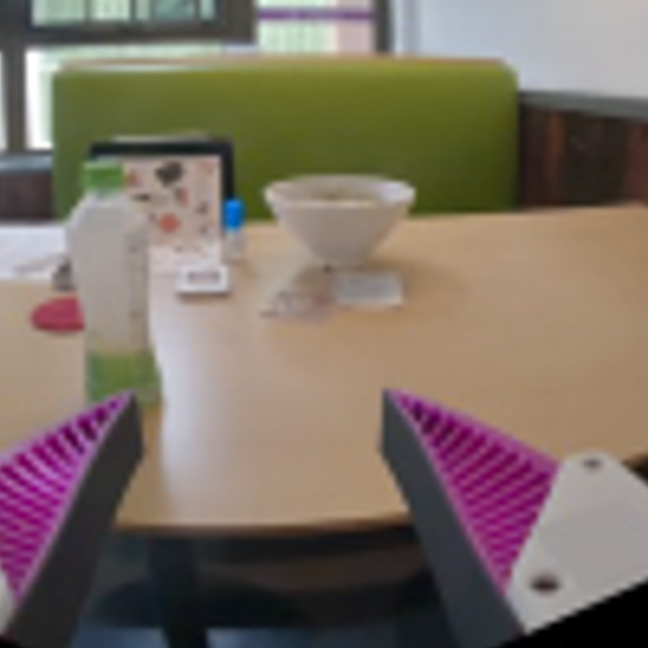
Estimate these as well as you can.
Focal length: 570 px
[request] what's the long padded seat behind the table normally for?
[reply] Sitting on, e.g. while eating
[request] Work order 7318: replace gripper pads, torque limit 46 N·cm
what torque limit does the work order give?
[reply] The torque limit is 46 N·cm.
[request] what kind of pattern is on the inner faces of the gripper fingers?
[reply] Rows of parallel ribs
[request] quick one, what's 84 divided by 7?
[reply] 12
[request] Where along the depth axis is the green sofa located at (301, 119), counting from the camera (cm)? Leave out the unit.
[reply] 140.5
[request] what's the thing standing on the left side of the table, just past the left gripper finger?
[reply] It's a plastic bottle with a green cap.
